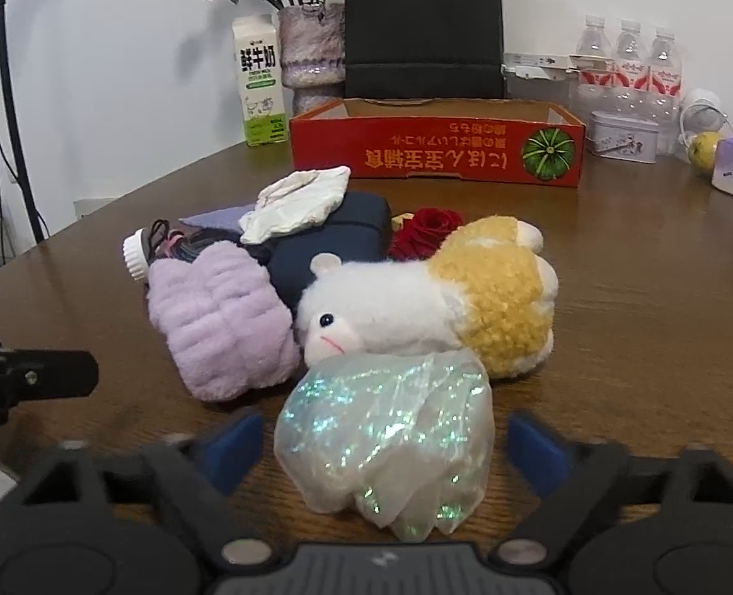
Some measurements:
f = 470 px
In camera coordinates, the surface at (424, 168) has a depth of 49 centimetres.
Along the camera's viewing axis, the surface at (172, 500) is 7 centimetres out.
Of the two, the surface at (135, 355) and the surface at (165, 478), the one nearest the camera is the surface at (165, 478).
Ranking the surface at (542, 255) and the surface at (598, 358) by depth, the farther comes out as the surface at (542, 255).
From the viewpoint of this photo, the surface at (674, 282) is 28 centimetres away.
